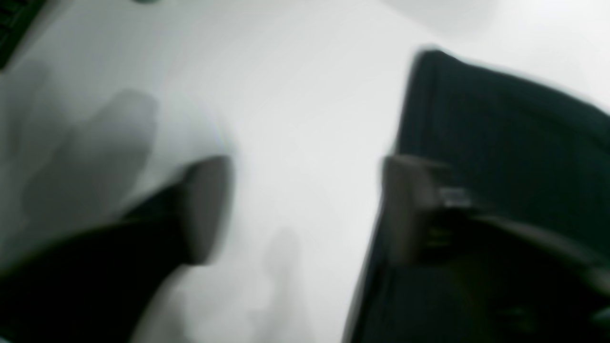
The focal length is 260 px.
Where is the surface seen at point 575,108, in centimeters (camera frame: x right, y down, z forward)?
(26.3, -6.5, 25.2)

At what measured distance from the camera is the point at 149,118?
0.887 ft

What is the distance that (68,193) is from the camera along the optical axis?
249mm

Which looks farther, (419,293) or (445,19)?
(445,19)

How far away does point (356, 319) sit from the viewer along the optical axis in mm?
211

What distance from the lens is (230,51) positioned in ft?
0.944

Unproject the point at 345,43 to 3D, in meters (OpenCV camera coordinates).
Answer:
(0.040, -0.146, 0.287)

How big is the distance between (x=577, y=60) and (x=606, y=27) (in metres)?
0.066

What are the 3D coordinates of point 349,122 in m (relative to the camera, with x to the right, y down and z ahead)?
(0.040, -0.053, 0.263)

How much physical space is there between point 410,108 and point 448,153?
58mm

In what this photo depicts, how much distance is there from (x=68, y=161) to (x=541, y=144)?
1.527 ft

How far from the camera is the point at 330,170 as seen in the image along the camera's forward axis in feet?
0.823

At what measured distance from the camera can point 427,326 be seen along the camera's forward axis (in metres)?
0.206

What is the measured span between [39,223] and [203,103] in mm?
193

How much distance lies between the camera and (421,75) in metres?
0.272

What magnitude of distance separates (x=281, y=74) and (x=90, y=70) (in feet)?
0.707

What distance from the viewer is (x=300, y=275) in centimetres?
22.5

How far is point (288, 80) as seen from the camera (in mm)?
276

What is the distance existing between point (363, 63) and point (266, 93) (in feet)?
0.360
